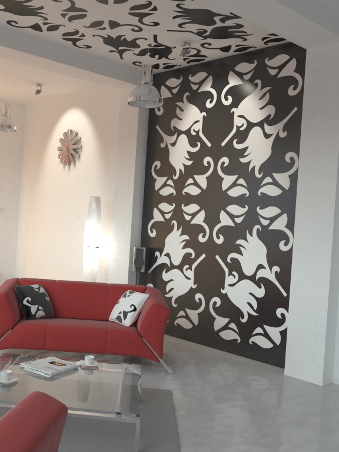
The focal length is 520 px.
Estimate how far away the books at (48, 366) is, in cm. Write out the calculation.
Edge pixels: (19, 364), (78, 366)
True size ≈ 45.0 cm
Size in the image = √((78 - 19)² + (366 - 364)²) = 59 px
Depth = focal length · true size / size in the image = 520 · 45.0 / 59 = 396.6 cm
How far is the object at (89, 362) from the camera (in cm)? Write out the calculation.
Edge pixels: (77, 362), (98, 362)
True size ≈ 16.3 cm
Size in the image = 98 - 77 = 21 px
Depth = focal length · true size / size in the image = 520 · 16.3 / 21 = 403.6 cm
